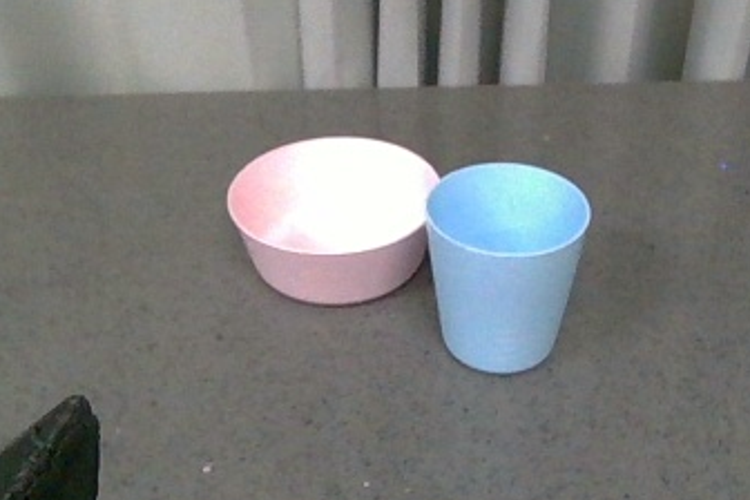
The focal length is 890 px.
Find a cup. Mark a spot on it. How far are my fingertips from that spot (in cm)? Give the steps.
Where the fingertips would meet: pixel (458, 417), depth ≈ 10.0 cm
Cup: pixel (510, 224), depth ≈ 45.7 cm
Ahead = object depth - fingertip depth = 45.7 - 10.0 = 35.7 cm
Right of the fingertips ≈ 5.4 cm
Down from the fingertips ≈ -1.9 cm
Distance = sqrt(ahead^2 + right^2 + down^2) = sqrt(35.7^2 + 5.4^2 + (-1.9)^2) = 36.2 cm
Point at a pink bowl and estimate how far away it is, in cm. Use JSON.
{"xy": [331, 208], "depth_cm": 55.1}
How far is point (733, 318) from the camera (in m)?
0.473
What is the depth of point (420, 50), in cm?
71.7
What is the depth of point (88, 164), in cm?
62.6
